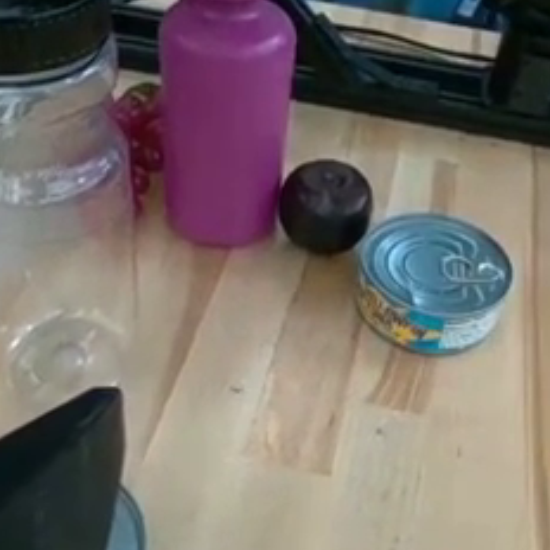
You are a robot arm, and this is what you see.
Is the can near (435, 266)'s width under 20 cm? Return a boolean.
true
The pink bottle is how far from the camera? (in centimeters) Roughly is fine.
39 cm
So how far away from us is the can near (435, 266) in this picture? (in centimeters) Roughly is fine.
42 cm
